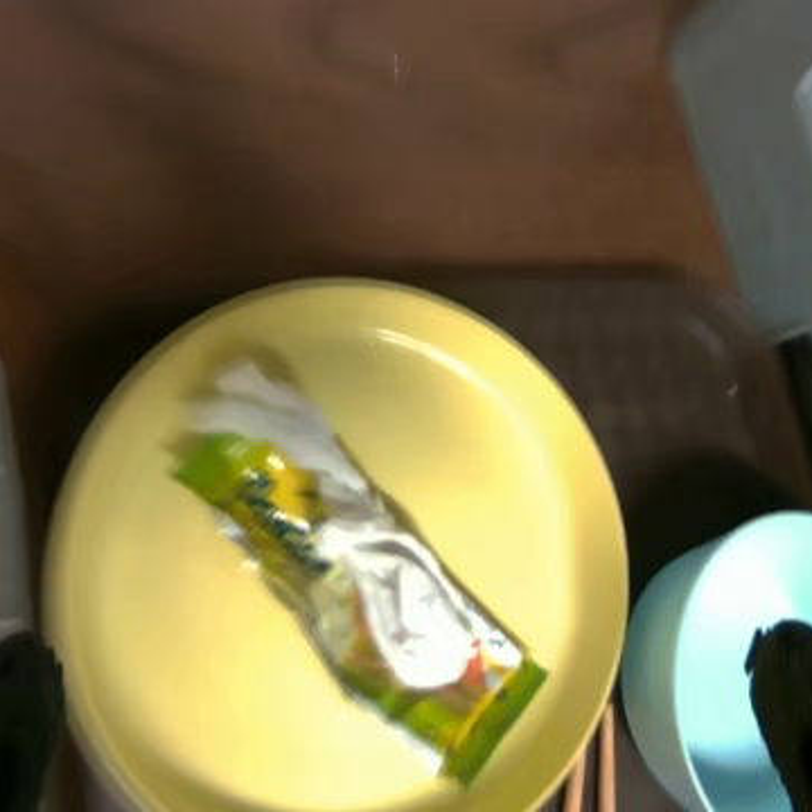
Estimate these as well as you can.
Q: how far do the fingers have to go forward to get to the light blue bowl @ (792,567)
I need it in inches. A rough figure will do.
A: approx. 6 in
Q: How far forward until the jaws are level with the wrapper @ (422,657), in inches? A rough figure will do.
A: approx. 4 in
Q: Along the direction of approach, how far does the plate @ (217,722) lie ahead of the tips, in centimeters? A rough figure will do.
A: approx. 8 cm
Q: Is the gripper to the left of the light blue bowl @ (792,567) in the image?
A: yes
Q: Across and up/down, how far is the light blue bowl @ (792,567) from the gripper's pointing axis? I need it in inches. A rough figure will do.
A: right: 6 in and down: 4 in
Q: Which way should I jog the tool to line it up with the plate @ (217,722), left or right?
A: left
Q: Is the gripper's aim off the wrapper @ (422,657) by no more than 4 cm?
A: no
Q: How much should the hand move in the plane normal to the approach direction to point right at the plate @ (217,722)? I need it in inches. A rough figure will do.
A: left: 2 in and down: 4 in
